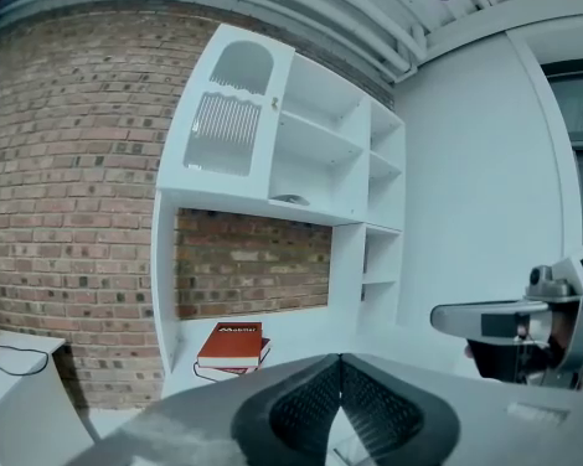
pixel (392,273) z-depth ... 840mm
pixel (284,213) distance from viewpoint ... 720mm
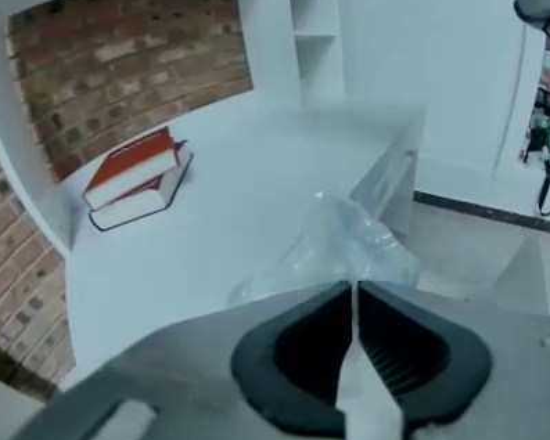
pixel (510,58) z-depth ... 319mm
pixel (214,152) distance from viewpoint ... 453mm
